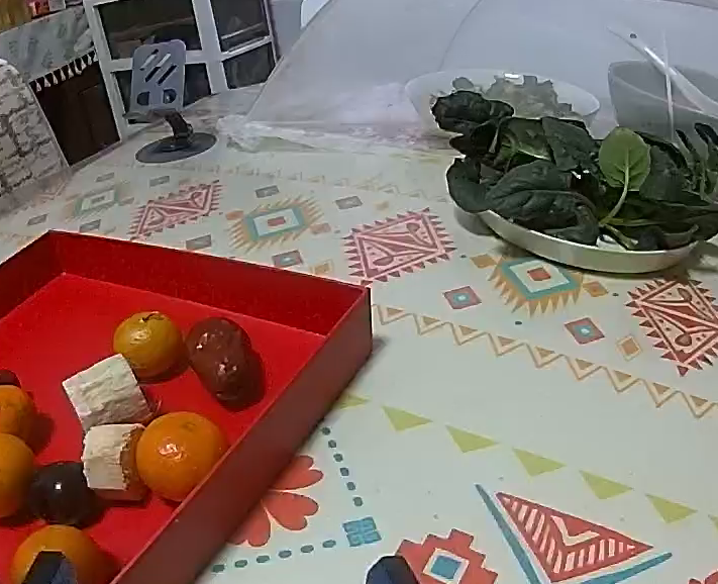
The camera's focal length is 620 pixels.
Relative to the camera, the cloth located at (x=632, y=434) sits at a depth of 25.4 centimetres.
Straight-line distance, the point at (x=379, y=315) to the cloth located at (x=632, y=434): 14.6 centimetres.
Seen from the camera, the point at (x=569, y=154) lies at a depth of 36.4 centimetres.
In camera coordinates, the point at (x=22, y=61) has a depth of 133.5 centimetres.
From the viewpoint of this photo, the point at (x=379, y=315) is 33.3 centimetres away.
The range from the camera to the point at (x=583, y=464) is 24.2 centimetres.
